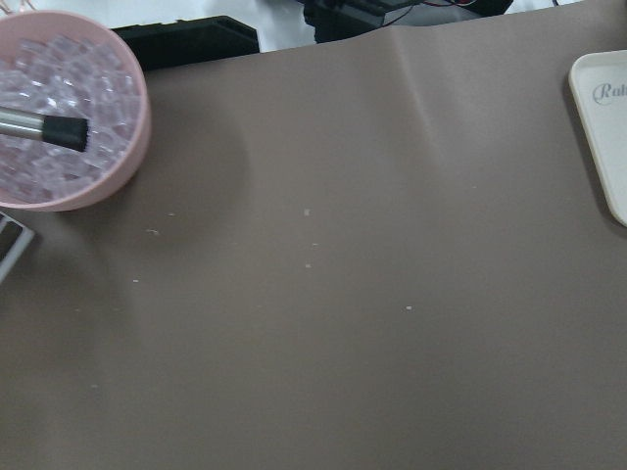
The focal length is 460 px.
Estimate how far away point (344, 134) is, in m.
0.519
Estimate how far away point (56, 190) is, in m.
0.460
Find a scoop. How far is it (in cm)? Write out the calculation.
Location: (62, 131)
Edges: (41, 140), (45, 114)
Apparent size = sqrt((45 - 41)^2 + (140 - 114)^2) = 26 px
Real size ≈ 2.3 cm
Distance = focal length * real size / apparent size = 460 * 2.3 / 26 = 40.7 cm
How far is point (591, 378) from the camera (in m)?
0.467
